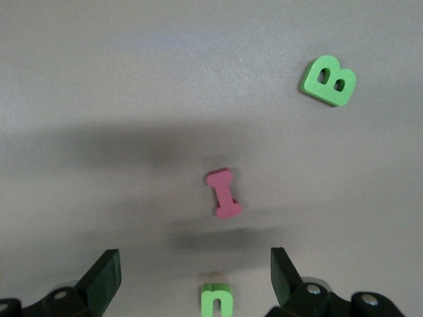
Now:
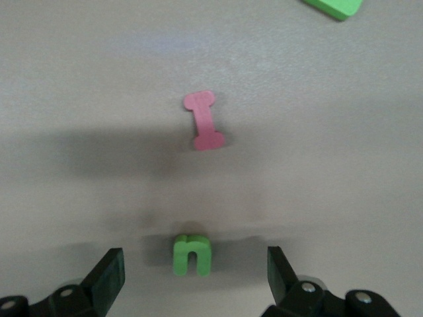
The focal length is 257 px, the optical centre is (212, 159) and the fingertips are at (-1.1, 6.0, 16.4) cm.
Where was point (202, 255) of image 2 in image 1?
[225, 301]
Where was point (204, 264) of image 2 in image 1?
[227, 308]
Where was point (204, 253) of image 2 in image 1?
[227, 300]
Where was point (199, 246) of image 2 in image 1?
[222, 294]
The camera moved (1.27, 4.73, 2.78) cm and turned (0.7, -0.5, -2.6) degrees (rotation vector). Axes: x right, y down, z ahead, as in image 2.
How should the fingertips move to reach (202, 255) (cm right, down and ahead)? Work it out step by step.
Same point in image 1: (225, 301)
Lens distortion: small
With the camera's turn undone = (225, 301) rotated by (-0.7, 0.5, 2.6) degrees = (221, 306)
Disparity in y = 306 - 255 = 51 px
Pixels from centre = 306 - 159 = 147 px
Depth = (focal length × move down - pixels from centre × move ahead) / disparity = (257 × 4.73 - 147 × 2.78) / 51 = (1215.61 - 408.66) / 51 = 806.95 / 51 = 15.8 cm
Right of the camera = (x - centre x) × depth / focal length = (202 - 212) × 15.8 / 257 = -0.6 cm
Down from the camera = (y - centre y) × depth / focal length = (255 - 159) × 15.8 / 257 = 5.9 cm
Offset = (right, down, depth) - fingertips = (-0.6, 5.9, 15.8) - (-1.1, 6.0, 16.4) = (0.5, -0.1, -0.6) cm
If I closed now, would that point be between the fingertips? yes
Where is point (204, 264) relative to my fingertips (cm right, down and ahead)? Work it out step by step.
Same point in image 1: (227, 308)
Lens distortion: small
With the camera's turn undone = (227, 308) rotated by (-0.7, 0.5, 2.6) degrees = (222, 313)
Disparity in y = 313 - 264 = 49 px
Pixels from centre = 313 - 159 = 154 px
Depth = (focal length × move down - pixels from centre × move ahead) / disparity = (257 × 4.73 - 154 × 2.78) / 49 = (1215.61 - 428.12) / 49 = 787.49 / 49 = 16.1 cm
Right of the camera = (x - centre x) × depth / focal length = (204 - 212) × 16.1 / 257 = -0.5 cm
Down from the camera = (y - centre y) × depth / focal length = (264 - 159) × 16.1 / 257 = 6.6 cm
Offset = (right, down, depth) - fingertips = (-0.5, 6.6, 16.1) - (-1.1, 6.0, 16.4) = (0.6, 0.6, -0.3) cm
If I closed now, would that point be between the fingertips? yes
